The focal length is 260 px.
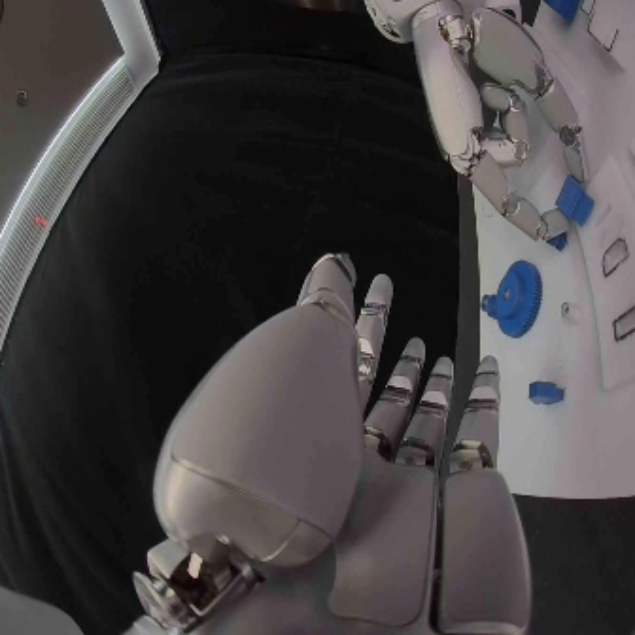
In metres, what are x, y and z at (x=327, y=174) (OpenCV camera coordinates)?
(0.033, -0.325, 0.689)

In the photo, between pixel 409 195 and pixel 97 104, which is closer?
pixel 409 195

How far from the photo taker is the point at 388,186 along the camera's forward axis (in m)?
0.658

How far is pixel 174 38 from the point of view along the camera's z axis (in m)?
1.174

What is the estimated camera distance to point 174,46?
1.220 m

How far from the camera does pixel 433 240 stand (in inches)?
23.08

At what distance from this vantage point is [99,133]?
90.3 centimetres

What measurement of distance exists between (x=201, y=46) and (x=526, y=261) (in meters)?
1.923

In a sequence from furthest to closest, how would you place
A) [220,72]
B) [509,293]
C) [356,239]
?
[220,72] → [356,239] → [509,293]

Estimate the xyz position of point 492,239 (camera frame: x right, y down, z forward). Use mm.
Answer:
(219, -73, 274)

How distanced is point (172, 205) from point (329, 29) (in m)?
0.962

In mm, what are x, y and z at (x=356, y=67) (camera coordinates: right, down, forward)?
(188, -886, 925)

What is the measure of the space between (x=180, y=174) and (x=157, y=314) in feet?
1.414

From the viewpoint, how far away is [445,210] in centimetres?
61.3

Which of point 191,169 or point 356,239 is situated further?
point 191,169

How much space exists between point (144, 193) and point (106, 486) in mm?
754

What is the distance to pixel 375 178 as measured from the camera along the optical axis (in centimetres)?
67.0

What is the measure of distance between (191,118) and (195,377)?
904mm

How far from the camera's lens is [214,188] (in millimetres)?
711

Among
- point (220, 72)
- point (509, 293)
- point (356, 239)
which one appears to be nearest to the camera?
point (509, 293)

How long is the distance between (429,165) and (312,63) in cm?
74.6

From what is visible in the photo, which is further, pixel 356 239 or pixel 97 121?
pixel 97 121

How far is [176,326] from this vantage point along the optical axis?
0.566m
